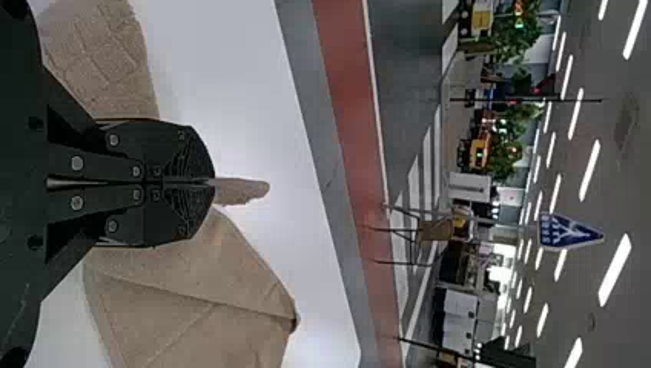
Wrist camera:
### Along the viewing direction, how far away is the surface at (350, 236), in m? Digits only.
3.05

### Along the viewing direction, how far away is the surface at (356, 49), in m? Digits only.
2.73

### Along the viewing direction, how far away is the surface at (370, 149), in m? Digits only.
3.29

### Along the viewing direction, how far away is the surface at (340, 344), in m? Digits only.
0.87

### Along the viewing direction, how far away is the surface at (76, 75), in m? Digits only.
0.30

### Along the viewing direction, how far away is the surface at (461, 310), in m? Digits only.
8.30

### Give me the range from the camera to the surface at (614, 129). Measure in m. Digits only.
5.04

